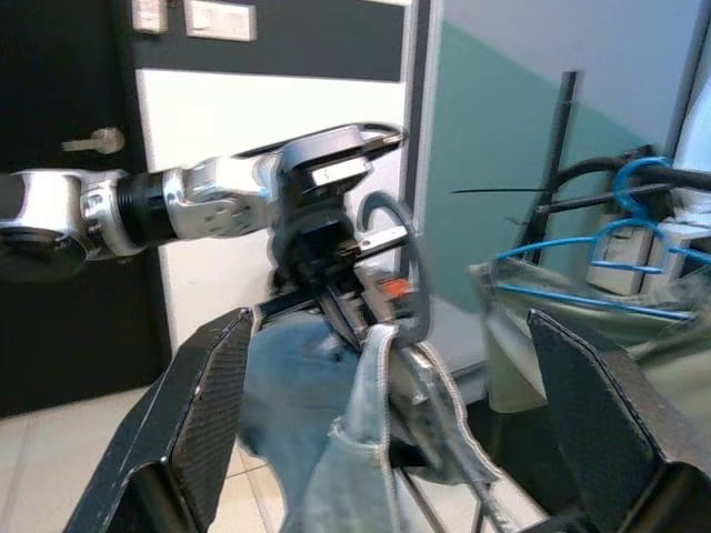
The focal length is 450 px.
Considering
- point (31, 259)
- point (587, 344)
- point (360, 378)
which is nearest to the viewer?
point (587, 344)

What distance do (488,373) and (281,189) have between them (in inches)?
18.38

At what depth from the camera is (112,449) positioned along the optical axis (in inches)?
2.64

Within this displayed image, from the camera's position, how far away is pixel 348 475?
0.214m

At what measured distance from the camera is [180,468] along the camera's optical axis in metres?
0.068

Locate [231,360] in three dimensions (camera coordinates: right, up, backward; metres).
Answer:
(-0.025, -0.021, -0.090)

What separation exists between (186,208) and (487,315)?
422 mm

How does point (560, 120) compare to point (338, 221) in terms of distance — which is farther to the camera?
point (560, 120)

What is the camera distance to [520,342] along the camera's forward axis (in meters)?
0.563

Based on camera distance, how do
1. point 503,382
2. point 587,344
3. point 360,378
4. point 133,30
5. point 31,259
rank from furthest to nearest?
point 133,30 > point 503,382 > point 31,259 > point 360,378 > point 587,344

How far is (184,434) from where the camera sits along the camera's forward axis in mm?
70

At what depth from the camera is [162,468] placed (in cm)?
6.5

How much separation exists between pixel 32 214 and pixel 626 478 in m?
0.360

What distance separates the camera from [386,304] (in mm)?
274

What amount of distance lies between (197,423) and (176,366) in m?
0.013

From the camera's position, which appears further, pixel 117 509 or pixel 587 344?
pixel 587 344

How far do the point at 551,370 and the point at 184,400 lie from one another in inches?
2.99

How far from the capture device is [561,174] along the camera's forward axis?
55.6 centimetres

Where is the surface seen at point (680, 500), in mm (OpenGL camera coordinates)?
(47, -35, -64)

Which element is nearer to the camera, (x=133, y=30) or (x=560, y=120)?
(x=560, y=120)

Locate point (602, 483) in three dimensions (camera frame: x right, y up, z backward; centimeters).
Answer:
(4.4, -4.0, -7.8)

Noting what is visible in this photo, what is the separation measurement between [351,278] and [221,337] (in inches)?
8.04

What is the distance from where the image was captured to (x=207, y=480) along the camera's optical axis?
7.5 centimetres
